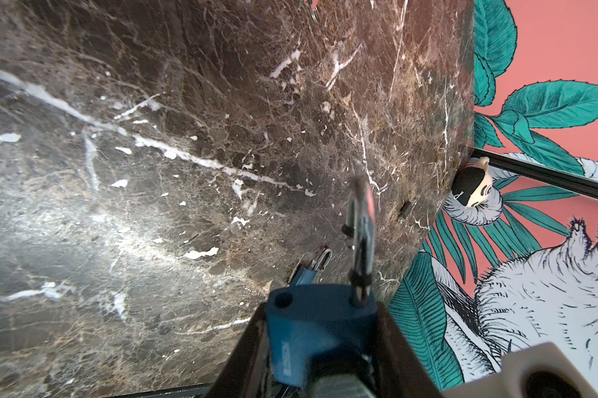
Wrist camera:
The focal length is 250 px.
- Measure the gap from the fingertips to the blue lock located at (315, 328). Tell me briefly.
- Straight-line range from the fingertips to the blue lock located at (315, 328): 1.7 centimetres.
